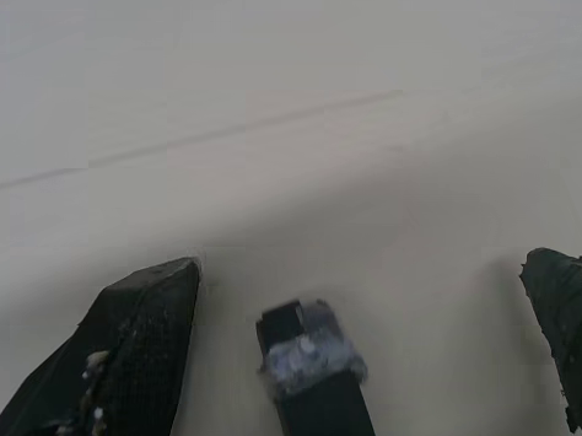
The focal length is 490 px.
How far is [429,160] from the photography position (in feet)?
0.426

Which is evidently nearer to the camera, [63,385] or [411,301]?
[63,385]

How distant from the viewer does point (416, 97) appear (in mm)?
141

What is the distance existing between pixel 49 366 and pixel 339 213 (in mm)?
72

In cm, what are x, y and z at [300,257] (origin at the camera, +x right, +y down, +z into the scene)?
(0.2, 0.9, 11.2)

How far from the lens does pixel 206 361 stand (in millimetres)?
98

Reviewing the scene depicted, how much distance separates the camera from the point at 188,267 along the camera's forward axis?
102 mm

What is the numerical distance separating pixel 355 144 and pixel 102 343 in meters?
0.085

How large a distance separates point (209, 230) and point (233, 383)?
3.6cm

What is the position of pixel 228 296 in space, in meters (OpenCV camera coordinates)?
(-0.013, 0.017, 0.106)

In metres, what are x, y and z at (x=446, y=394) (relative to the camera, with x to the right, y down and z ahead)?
(0.032, 0.036, 0.096)

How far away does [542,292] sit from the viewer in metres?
0.090

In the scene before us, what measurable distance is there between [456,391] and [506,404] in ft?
0.034

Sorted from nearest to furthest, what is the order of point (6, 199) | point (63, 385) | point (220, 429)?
point (63, 385) < point (220, 429) < point (6, 199)

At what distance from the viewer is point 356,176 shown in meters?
0.126

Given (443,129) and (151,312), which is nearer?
(151,312)

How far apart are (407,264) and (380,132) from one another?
4.0 centimetres

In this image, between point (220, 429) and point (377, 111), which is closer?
point (220, 429)

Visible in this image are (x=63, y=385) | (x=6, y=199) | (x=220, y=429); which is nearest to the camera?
(x=63, y=385)

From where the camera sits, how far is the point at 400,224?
11.9 cm

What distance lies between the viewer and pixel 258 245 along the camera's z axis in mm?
114

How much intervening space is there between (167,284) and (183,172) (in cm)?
4.3

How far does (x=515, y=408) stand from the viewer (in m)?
0.095
